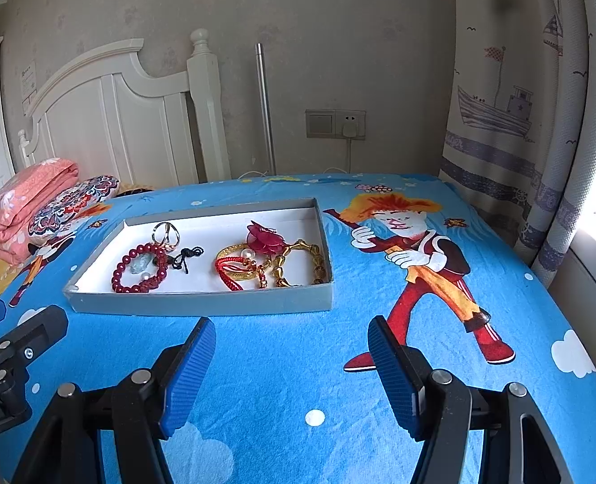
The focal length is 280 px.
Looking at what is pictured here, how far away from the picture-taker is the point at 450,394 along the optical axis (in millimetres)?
60

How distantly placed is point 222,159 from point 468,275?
31.29 inches

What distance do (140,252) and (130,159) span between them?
2.769ft

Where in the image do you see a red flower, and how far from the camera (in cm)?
(265, 239), 28.4 cm

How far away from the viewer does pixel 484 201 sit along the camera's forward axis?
43.4cm

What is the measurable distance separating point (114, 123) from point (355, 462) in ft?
3.986

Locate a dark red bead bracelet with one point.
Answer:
(139, 268)

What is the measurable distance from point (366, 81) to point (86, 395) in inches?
33.26

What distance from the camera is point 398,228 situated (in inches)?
13.81

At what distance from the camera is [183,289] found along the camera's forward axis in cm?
27.0

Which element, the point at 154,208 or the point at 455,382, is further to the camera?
the point at 154,208

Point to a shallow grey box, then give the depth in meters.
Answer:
[201,304], 0.228 meters

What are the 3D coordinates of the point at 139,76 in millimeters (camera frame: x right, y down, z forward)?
(-557, -595, 731)

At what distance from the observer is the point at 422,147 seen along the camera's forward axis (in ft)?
2.420

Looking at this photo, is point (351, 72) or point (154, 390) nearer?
point (154, 390)

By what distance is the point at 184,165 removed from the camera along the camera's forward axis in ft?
2.922

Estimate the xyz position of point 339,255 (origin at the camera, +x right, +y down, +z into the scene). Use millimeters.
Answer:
(47, 15, 310)

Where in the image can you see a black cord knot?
(185, 253)

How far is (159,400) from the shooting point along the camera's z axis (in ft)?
0.207

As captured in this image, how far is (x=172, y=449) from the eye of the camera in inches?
5.18

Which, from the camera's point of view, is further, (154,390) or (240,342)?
(240,342)
